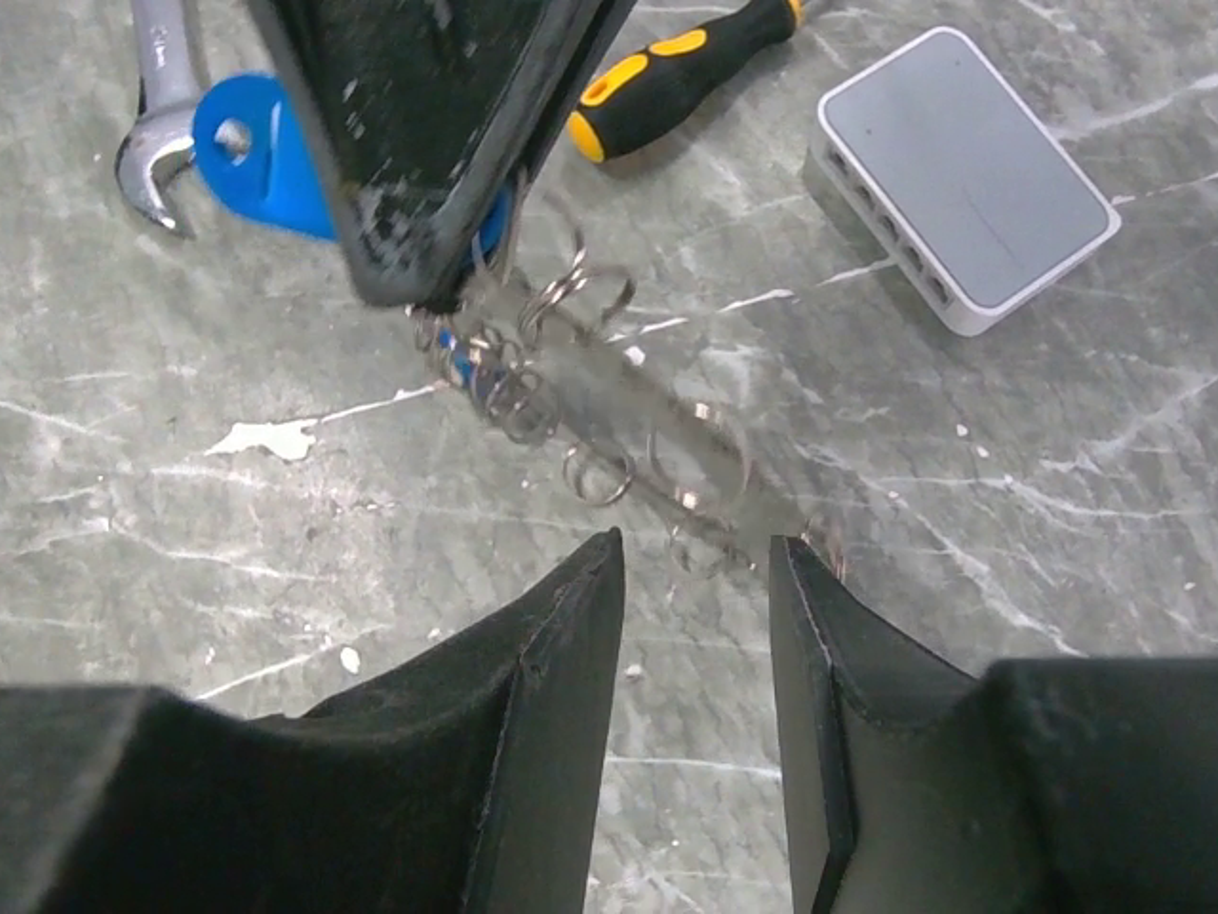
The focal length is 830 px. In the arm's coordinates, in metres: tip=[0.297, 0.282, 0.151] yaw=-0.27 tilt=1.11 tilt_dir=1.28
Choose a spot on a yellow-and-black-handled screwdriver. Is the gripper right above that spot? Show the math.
Yellow-and-black-handled screwdriver: pixel (644, 96)
Going straight down, the gripper lands at: (693, 602)
Offset right in the image ≈ -0.020 m
Offset up in the image ≈ 0.176 m
Image right, in the arm's axes = (cos(yaw), sin(yaw)) = (cos(-0.27), sin(-0.27)) = (0.964, -0.267)
Image up, in the arm's axes = (-sin(yaw), cos(yaw)) = (0.267, 0.964)
Move = offset right × image right + offset up × image up = -0.020 × (0.964, -0.267) + 0.176 × (0.267, 0.964) = (0.028, 0.175) m
New position = tip + move = (0.297, 0.282) + (0.028, 0.175) = (0.325, 0.457) m
Distance to move = √(0.028² + 0.175²) = 0.177 m
Lined up (within 0.02 m)? 0.177 ≥ 0.02, so no
